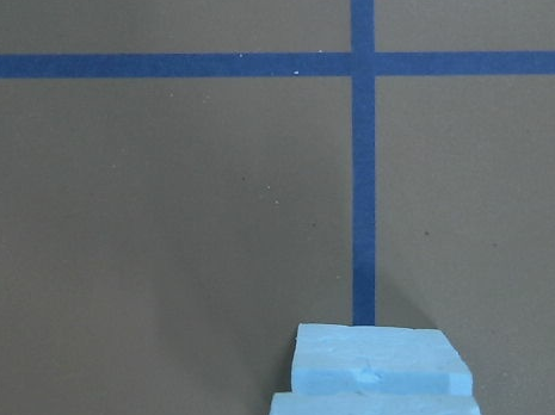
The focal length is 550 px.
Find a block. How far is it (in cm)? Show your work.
Position in the image: (338, 358)
Endpoints: (294, 358), (461, 360)
Apparent size = sqrt((461 - 294)^2 + (360 - 358)^2) = 167 px
Physical size: about 6.2 cm
Distance from the camera = focal length * physical size / apparent size = 550 * 6.2 / 167 = 20.4 cm
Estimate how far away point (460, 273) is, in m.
0.245
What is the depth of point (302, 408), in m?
0.155
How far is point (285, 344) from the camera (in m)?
0.245
